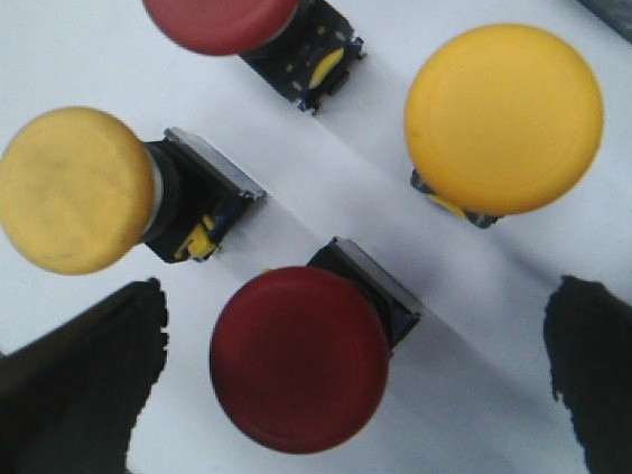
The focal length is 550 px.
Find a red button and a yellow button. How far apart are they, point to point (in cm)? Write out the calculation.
Red button: pixel (299, 350), depth ≈ 11.3 cm
Yellow button: pixel (504, 107), depth ≈ 10.7 cm
Gap in the image plane ≈ 6.3 cm
Depth gap = 11.3 - 10.7 = 0.6 cm
Straight-line distance = √(gap in the image plane² + depth gap²) = √(6.3² + 0.6²) = 6.3 cm
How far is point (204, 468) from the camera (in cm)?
19.3
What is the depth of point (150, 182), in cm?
12.4
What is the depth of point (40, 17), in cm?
21.1
